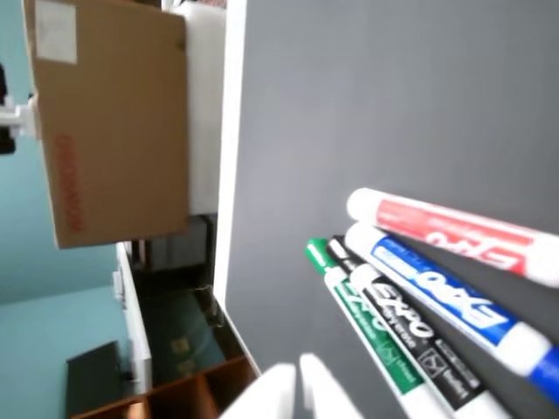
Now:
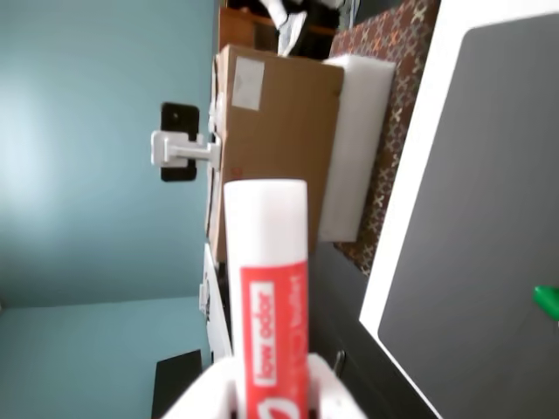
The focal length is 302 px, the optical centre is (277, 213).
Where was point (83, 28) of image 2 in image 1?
out of view
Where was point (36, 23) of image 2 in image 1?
out of view
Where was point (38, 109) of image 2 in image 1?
out of view
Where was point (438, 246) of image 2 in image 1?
[252, 200]
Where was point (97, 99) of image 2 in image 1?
out of view
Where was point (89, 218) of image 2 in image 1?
out of view
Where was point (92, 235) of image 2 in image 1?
out of view
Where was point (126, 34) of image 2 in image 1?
out of view
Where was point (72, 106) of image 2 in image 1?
out of view
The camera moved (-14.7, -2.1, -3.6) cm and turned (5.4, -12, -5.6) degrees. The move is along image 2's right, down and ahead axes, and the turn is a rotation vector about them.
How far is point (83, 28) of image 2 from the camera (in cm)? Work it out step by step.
In image 1: out of view, so can't triangulate
Estimated depth: about 166.7 cm
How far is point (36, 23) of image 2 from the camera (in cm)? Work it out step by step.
In image 1: out of view, so can't triangulate
Estimated depth: about 160.3 cm
